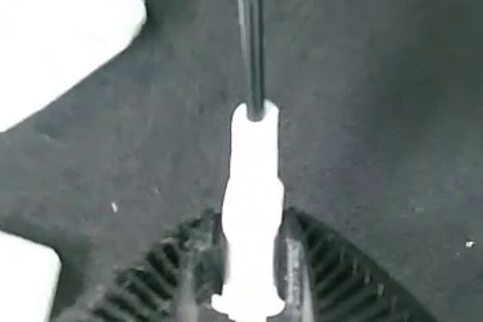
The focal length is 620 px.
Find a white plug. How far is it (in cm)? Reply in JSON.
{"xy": [249, 197], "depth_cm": 12.6}
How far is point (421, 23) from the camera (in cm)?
15.3
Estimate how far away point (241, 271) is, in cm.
12.8
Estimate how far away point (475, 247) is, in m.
0.186
